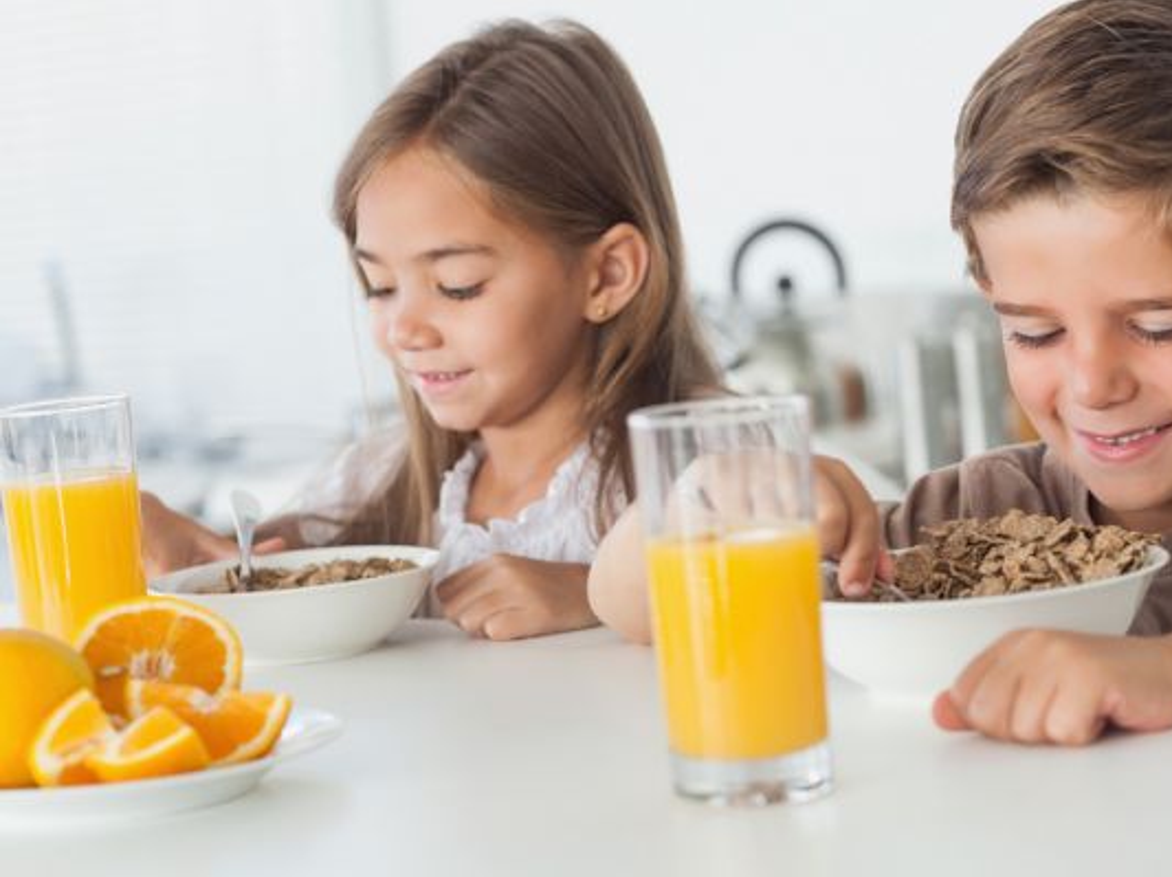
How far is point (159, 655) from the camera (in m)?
1.10
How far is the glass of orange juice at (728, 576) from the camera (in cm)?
88.0
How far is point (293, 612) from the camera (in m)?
1.43
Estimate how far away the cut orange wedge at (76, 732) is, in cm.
99.3
